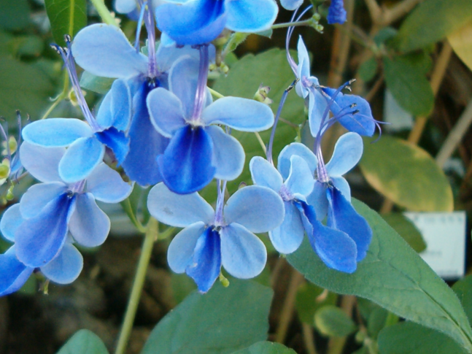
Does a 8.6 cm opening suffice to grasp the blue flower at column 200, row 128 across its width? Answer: yes
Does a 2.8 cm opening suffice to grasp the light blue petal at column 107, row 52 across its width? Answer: yes
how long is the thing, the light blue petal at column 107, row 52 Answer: Estimated 2 cm.
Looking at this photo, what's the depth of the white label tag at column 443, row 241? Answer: 47 cm, roughly.
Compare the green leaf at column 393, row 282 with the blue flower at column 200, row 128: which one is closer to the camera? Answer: The blue flower.
